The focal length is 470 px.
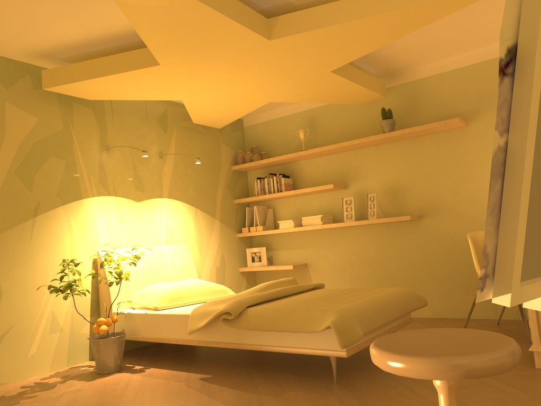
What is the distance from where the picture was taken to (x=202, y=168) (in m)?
5.16

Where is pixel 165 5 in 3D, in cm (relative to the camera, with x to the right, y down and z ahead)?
(-57, -107, 253)

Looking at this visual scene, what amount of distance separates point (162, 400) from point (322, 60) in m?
2.54

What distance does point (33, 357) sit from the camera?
347 cm

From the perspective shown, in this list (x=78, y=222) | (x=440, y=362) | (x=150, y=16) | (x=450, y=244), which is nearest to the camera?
(x=440, y=362)

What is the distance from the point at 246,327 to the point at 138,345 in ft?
5.80

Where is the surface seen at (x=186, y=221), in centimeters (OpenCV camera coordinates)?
(-88, 19, 488)

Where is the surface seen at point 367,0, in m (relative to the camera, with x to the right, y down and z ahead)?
(0.60, -1.24, 2.88)

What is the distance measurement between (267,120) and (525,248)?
5.22m

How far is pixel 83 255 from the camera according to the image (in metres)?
3.89

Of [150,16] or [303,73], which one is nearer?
[150,16]

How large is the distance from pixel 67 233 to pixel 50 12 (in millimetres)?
1687

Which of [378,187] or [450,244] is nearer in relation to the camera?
[450,244]

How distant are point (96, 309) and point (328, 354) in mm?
2210

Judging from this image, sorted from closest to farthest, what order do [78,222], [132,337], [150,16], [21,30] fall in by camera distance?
[150,16] < [21,30] < [132,337] < [78,222]

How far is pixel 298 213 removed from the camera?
17.6 ft

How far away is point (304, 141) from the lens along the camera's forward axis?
17.0ft

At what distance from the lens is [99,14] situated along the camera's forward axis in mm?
3048

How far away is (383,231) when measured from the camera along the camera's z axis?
4749 mm

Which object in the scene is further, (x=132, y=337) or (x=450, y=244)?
(x=450, y=244)

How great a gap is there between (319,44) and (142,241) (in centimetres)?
242

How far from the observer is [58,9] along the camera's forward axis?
2.96 m

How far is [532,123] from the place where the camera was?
0.50 meters
